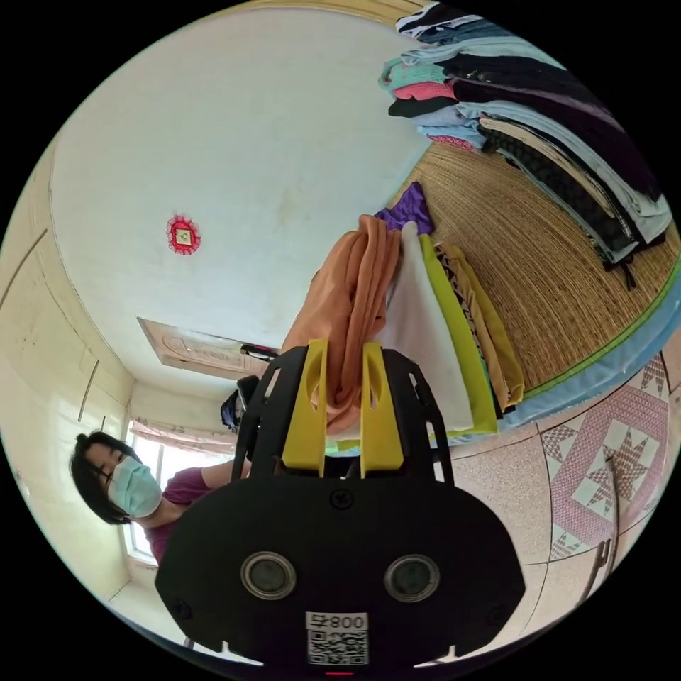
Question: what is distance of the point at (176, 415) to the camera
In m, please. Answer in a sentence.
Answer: From the lens, the point at (176, 415) is about 2.55 meters away.

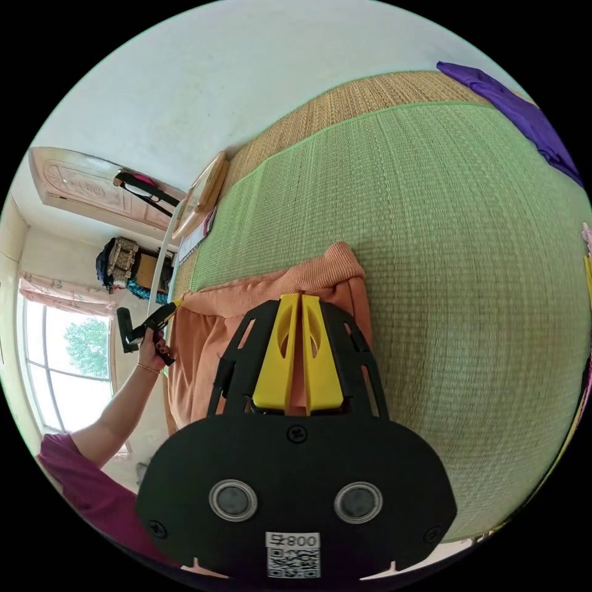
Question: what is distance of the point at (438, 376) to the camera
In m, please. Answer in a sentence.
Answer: From the lens, the point at (438, 376) is about 0.12 meters away.

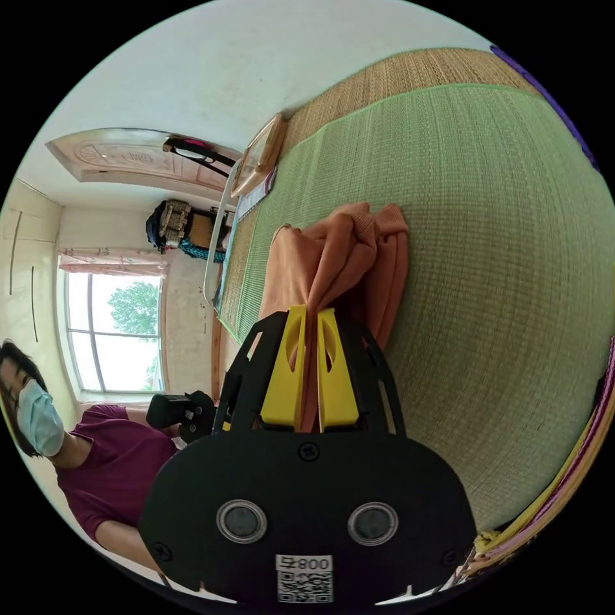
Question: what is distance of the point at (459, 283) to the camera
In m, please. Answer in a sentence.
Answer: From the lens, the point at (459, 283) is about 0.16 meters away.

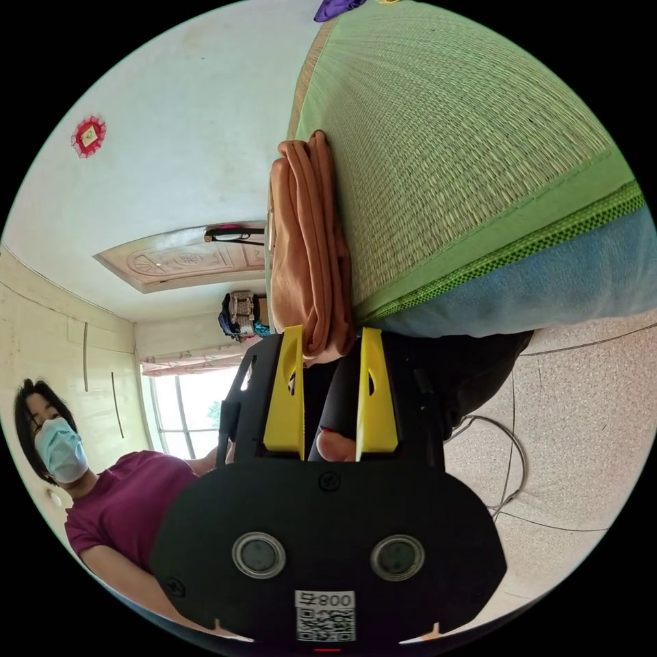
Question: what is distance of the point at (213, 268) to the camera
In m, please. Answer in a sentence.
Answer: From the lens, the point at (213, 268) is about 1.78 meters away.

